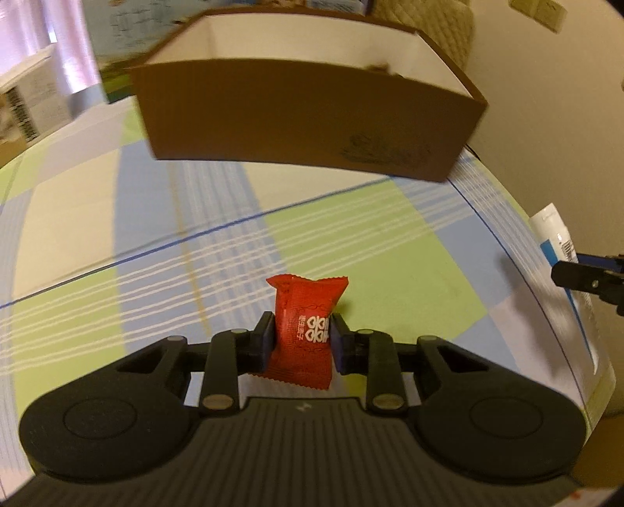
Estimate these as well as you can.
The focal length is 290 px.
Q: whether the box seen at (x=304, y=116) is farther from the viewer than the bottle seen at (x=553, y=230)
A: Yes.
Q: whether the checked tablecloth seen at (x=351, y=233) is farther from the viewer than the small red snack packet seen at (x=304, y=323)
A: Yes.
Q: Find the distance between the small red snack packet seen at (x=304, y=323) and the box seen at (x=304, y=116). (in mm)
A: approx 187 mm
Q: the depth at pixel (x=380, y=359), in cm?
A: It's 8.4 cm away.
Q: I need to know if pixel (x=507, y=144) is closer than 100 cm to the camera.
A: Yes.
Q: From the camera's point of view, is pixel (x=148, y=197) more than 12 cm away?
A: Yes.
